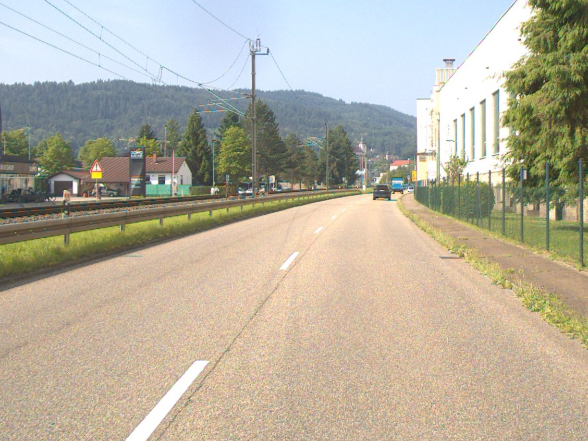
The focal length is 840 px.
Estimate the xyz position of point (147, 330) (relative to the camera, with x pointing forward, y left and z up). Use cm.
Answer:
(897, 151, -109)

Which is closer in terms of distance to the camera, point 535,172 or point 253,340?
point 253,340

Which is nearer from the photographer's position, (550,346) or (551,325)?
(550,346)

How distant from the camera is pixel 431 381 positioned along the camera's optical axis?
6.73 meters

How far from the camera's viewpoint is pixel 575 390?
6.42 m

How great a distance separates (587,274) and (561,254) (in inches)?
117

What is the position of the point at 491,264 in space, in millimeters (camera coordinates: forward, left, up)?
(15214, -3604, -772)

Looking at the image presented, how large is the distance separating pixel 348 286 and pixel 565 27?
903 cm

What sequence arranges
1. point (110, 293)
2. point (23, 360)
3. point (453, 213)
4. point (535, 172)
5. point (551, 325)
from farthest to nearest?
1. point (453, 213)
2. point (535, 172)
3. point (110, 293)
4. point (551, 325)
5. point (23, 360)

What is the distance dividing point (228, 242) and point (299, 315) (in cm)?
1267

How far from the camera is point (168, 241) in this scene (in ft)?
73.8

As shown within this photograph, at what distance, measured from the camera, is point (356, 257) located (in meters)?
18.5

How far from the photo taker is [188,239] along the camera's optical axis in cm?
2386

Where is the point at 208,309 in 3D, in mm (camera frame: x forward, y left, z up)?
(10542, 1046, -1038)

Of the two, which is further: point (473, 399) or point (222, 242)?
point (222, 242)

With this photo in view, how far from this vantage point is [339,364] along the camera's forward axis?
7.33 metres

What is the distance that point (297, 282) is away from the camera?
13450mm

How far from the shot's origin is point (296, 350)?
798 centimetres

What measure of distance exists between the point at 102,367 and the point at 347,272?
8163 mm

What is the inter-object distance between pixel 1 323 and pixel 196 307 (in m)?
2.29

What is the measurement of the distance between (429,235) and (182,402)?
68.0 feet

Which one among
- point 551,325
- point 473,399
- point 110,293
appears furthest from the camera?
point 110,293

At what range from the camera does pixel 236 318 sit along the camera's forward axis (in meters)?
9.76
